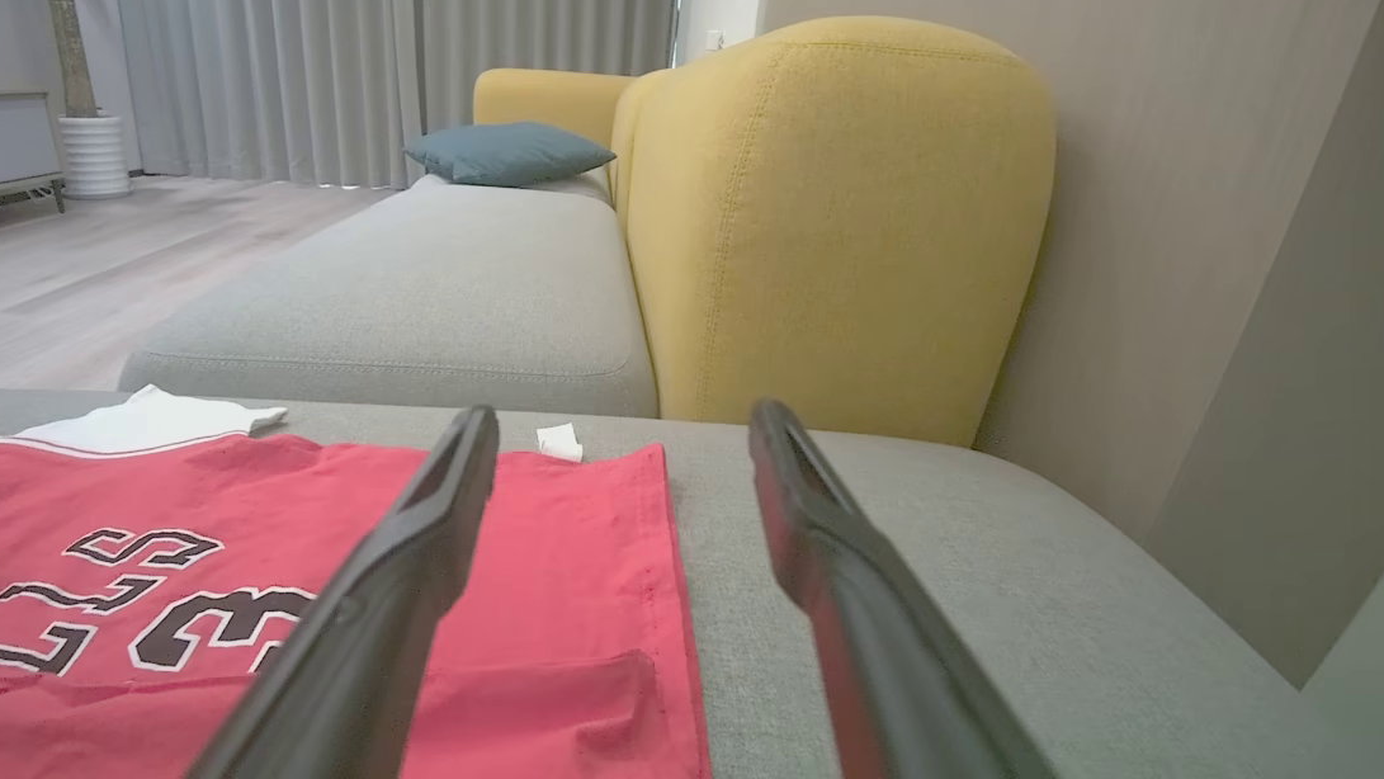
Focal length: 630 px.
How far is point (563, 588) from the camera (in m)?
0.286
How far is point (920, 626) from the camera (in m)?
0.068
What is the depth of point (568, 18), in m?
3.330
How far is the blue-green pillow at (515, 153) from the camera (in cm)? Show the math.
Actual size ≈ 54.1 cm
Edge pixels: (415, 160), (607, 148)
Size in pixels = √((607 - 415)² + (160 - 148)²) = 192 px
Distance = focal length × actual size / size in pixels = 630 × 54.1 / 192 = 177.5 cm
